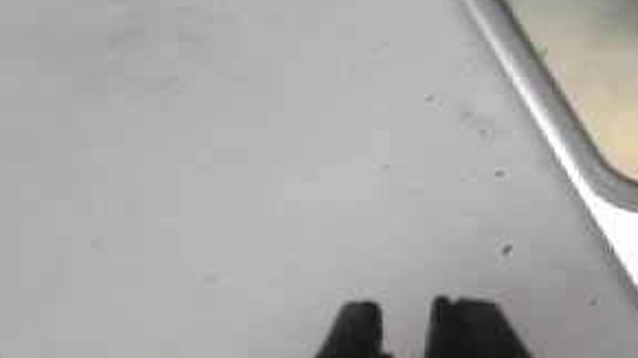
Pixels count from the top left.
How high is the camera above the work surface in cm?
31.7 centimeters
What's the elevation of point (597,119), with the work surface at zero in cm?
3.6 centimeters
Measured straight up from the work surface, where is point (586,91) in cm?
3.7 centimeters
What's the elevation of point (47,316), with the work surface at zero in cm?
0.0 centimeters
